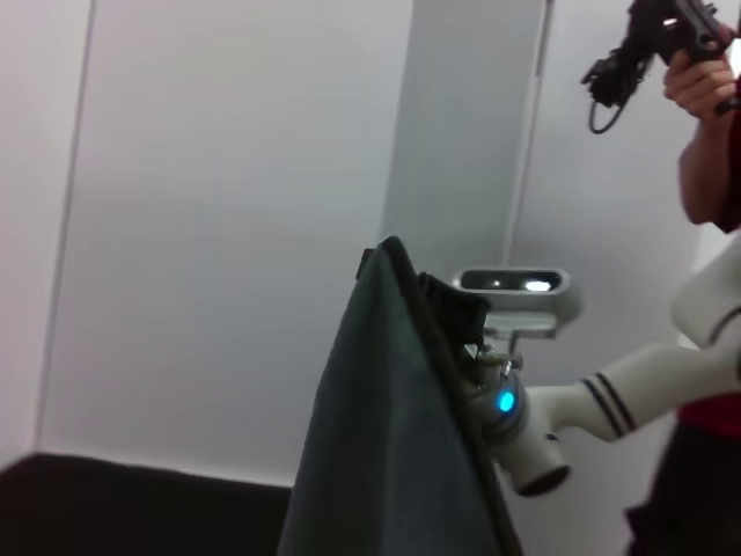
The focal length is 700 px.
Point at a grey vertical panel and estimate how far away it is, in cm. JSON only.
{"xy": [463, 139], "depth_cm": 92.4}
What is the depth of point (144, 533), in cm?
75.9
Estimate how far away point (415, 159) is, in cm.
91.1
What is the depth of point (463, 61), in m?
0.912
